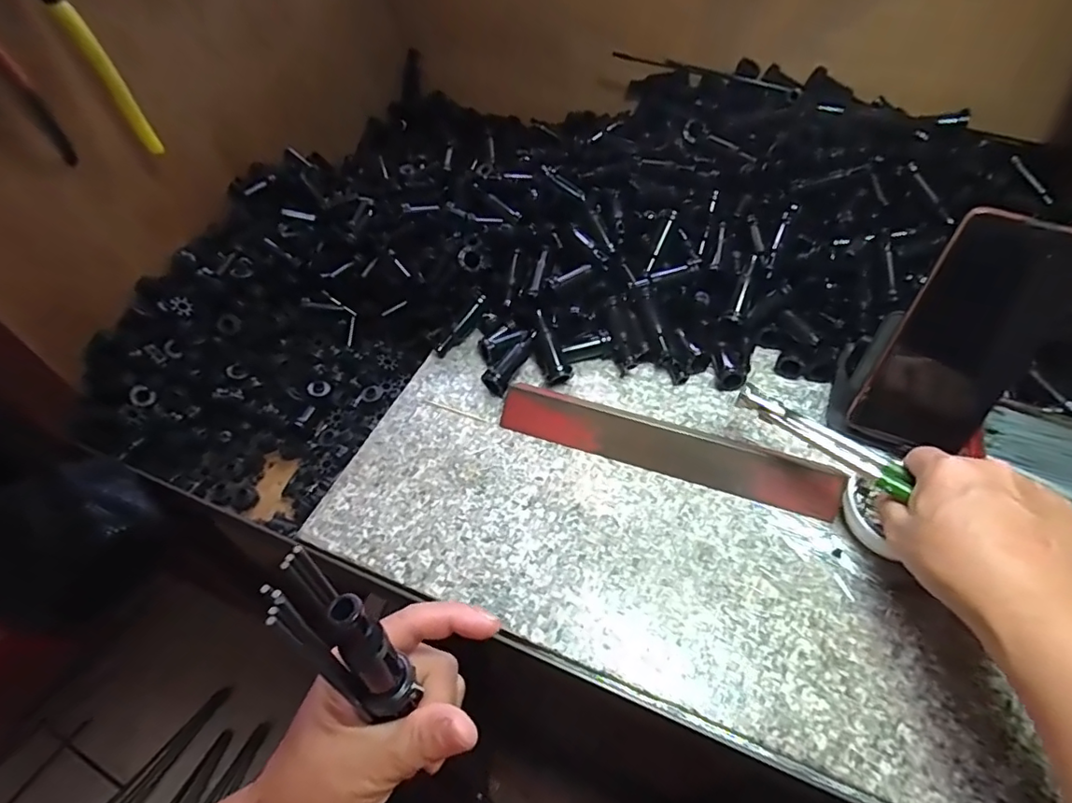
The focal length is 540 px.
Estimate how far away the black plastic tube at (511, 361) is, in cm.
47.3
